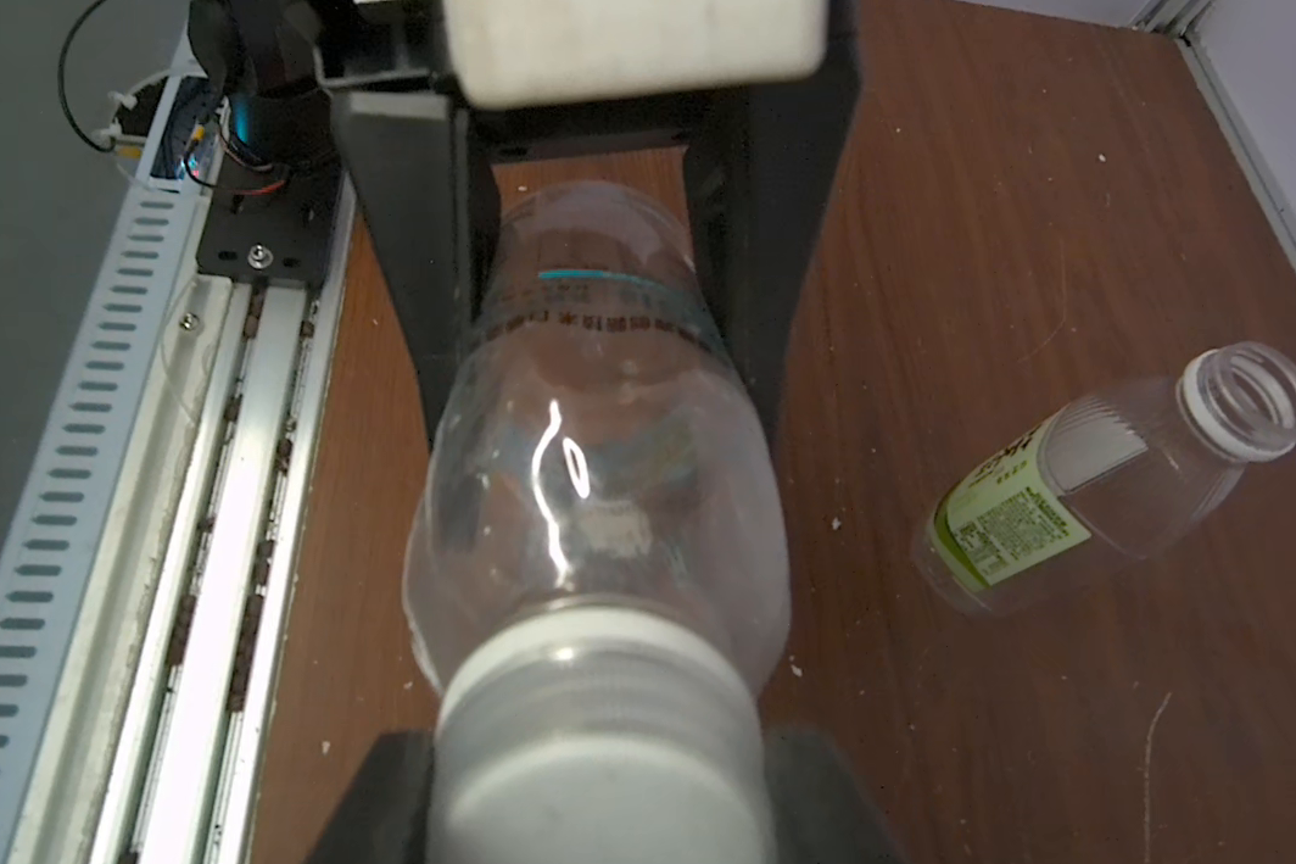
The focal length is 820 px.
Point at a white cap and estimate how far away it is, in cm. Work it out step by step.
Position in the image: (602, 847)
Edges: (431, 808), (767, 808)
Size in pixels = 767 - 431 = 336 px
Actual size ≈ 3.4 cm
Depth = focal length * actual size / size in pixels = 820 * 3.4 / 336 = 8.3 cm
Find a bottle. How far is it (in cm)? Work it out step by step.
Position in the image: (1122, 472)
Edges: (941, 591), (1292, 363)
Size in pixels = sqrt((1292 - 941)^2 + (591 - 363)^2) = 419 px
Actual size ≈ 18.4 cm
Depth = focal length * actual size / size in pixels = 820 * 18.4 / 419 = 36.0 cm
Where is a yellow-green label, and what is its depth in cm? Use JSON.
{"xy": [1000, 528], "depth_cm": 38.1}
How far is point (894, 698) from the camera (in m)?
0.43
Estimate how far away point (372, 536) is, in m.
0.42
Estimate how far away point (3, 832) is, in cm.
33.3
